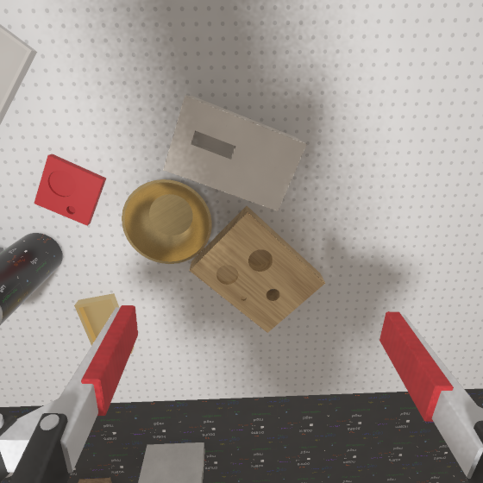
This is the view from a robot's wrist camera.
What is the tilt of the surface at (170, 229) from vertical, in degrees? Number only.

90

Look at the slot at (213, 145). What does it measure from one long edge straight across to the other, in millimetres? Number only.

13

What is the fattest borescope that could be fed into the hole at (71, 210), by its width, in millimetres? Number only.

10

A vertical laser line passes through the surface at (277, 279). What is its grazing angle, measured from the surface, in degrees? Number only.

90

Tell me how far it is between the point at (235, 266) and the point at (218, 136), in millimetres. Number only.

159

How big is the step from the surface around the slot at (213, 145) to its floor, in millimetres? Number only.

15

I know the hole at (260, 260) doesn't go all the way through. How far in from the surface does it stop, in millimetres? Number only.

19

